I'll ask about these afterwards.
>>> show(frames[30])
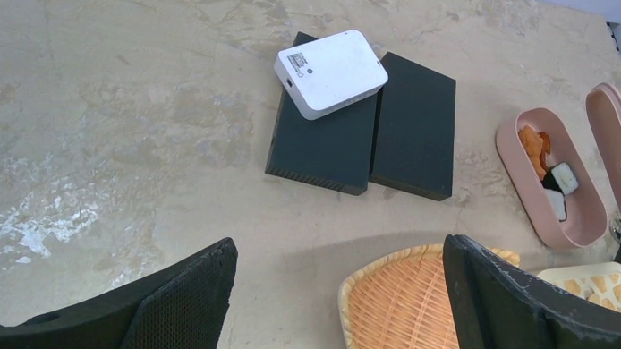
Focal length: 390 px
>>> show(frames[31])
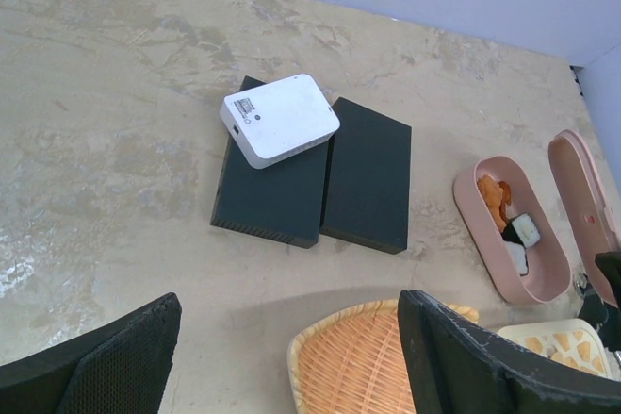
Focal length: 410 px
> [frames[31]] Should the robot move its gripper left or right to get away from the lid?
left
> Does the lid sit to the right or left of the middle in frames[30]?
right
